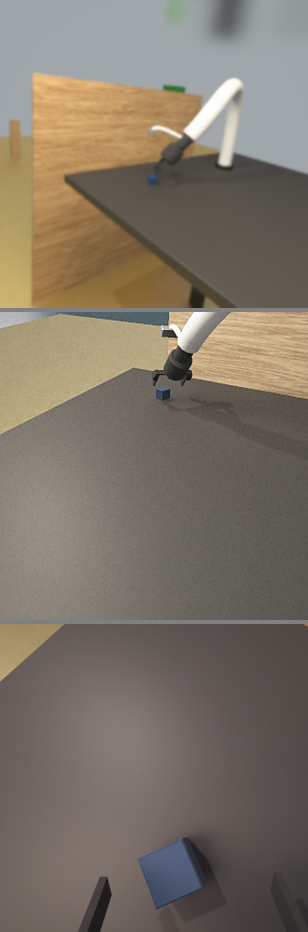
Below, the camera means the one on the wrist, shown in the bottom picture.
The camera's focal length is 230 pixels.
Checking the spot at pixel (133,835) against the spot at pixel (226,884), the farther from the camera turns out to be the spot at pixel (133,835).
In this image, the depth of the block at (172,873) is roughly 0.134m.
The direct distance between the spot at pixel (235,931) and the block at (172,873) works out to 0.062m.
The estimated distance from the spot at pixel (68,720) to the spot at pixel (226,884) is 0.182m.
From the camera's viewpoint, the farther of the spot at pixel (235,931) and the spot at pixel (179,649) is the spot at pixel (179,649).
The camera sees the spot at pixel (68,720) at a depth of 0.210m.
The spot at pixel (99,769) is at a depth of 0.193m.
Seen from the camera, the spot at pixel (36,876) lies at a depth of 0.187m.
